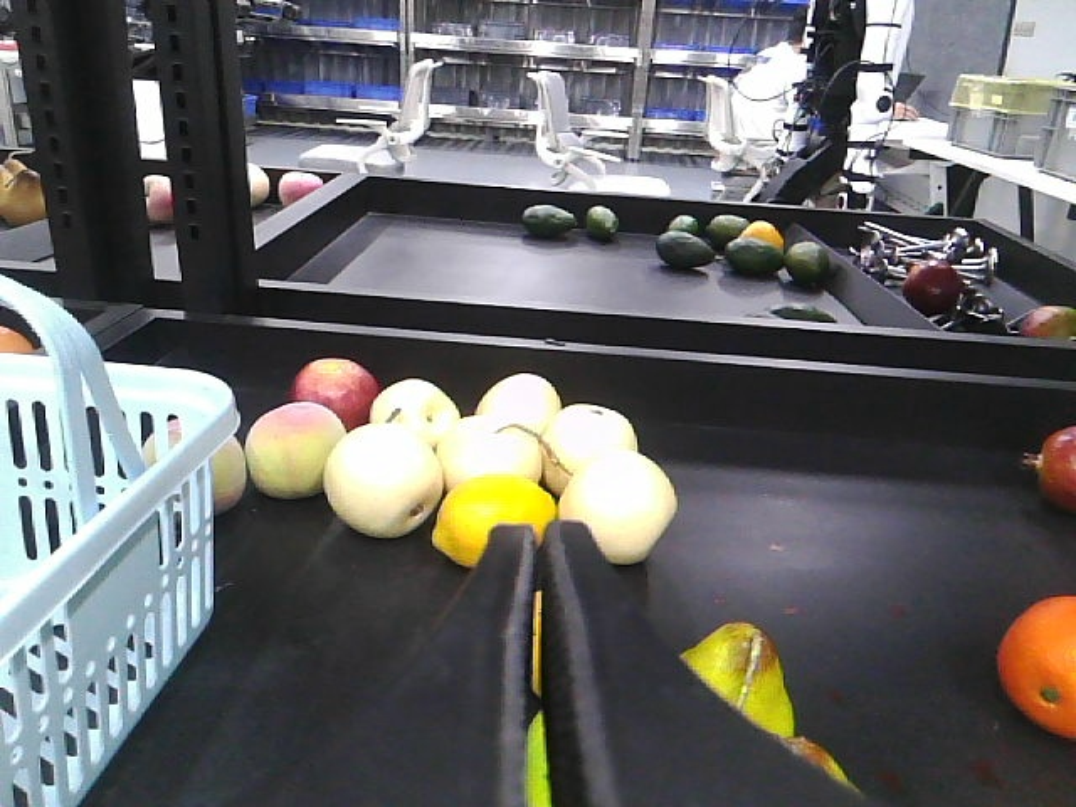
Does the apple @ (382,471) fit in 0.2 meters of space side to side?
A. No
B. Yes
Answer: B
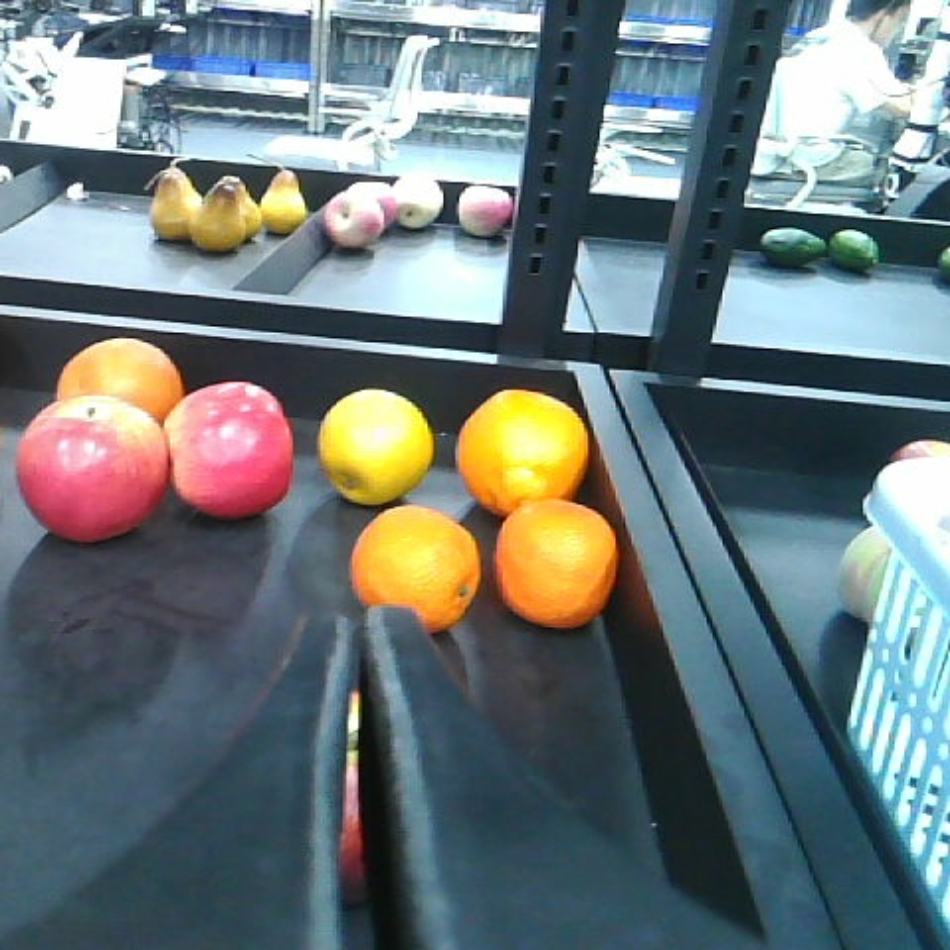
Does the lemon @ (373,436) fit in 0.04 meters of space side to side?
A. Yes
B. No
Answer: B
